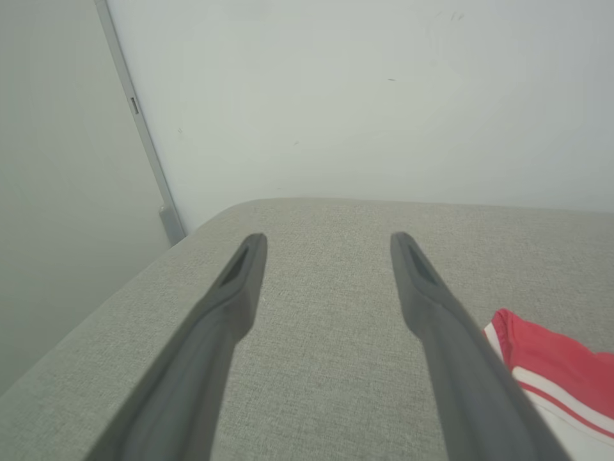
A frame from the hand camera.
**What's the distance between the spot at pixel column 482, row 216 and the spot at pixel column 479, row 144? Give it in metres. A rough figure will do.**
0.23 m

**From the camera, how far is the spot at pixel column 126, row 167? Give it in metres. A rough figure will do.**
0.82 m

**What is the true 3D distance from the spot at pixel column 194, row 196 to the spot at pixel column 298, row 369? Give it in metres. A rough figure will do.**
0.79 m

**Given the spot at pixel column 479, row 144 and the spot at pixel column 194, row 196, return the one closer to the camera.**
the spot at pixel column 479, row 144

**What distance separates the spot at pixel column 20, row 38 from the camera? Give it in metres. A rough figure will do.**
0.57 m

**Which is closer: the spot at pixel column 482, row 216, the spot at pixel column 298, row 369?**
the spot at pixel column 298, row 369

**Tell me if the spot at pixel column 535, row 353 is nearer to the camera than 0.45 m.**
yes

